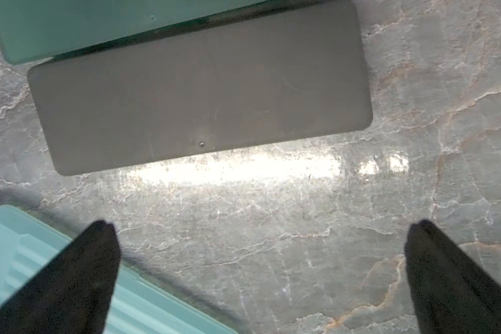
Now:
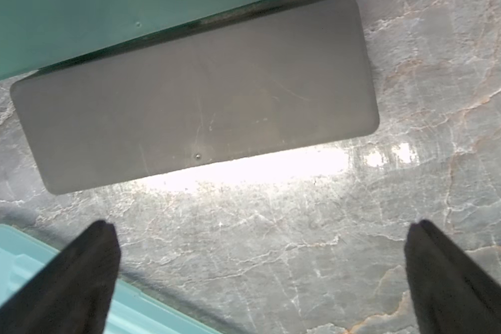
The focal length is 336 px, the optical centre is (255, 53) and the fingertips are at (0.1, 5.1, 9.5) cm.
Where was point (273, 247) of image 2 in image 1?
[268, 237]
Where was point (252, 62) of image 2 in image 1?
[257, 58]
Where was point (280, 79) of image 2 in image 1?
[282, 74]
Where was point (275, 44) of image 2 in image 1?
[278, 42]
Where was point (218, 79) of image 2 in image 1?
[224, 72]
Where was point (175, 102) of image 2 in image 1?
[183, 92]
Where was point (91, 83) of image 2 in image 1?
[105, 72]
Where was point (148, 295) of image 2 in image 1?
[145, 280]
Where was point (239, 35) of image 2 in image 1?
[245, 32]
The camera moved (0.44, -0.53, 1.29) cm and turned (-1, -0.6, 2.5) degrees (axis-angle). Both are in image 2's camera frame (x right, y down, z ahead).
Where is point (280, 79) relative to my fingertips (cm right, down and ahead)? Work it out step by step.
Match in image 1: (282, 74)
Lens distortion: small
With the camera's turn undone = (282, 74) rotated by (1, 0.6, -2.5) degrees = (286, 67)
Disparity in y = 67 - 79 = -12 px
Pixels from centre = 67 - 53 = 14 px
Depth = (focal length * move down - pixels from centre * move ahead) / disparity = (336 * (-0.53) - 14 * 1.29) / (-12) = (-178.08 - 18.06) / (-12) = -196.14 / (-12) = 16.3 cm
Right of the camera ≈ 1.2 cm
Down from the camera ≈ 1.1 cm
Offset = (right, down, depth) - fingertips = (1.2, 1.1, 16.3) - (0.1, 5.1, 9.5) = (1.1, -4.0, 6.8) cm
Would the fingertips close on that exact spot? no
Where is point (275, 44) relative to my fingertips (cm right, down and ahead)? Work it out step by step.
Match in image 1: (278, 42)
Lens distortion: small
With the camera's turn undone = (278, 42) rotated by (1, 0.6, -2.5) degrees = (281, 35)
Disparity in y = 35 - 44 = -9 px, too small to triangulate
Estimated depth ≈ 16.1 cm
Right of the camera = (x - centre x) * depth / focal length = (275 - 255) * 16.1 / 336 = 1.0 cm
Down from the camera = (y - centre y) * depth / focal length = (44 - 53) * 16.1 / 336 = -0.4 cm
Offset = (right, down, depth) - fingertips = (1.0, -0.4, 16.1) - (0.1, 5.1, 9.5) = (0.9, -5.5, 6.6) cm
Would the fingertips close on that exact spot? no
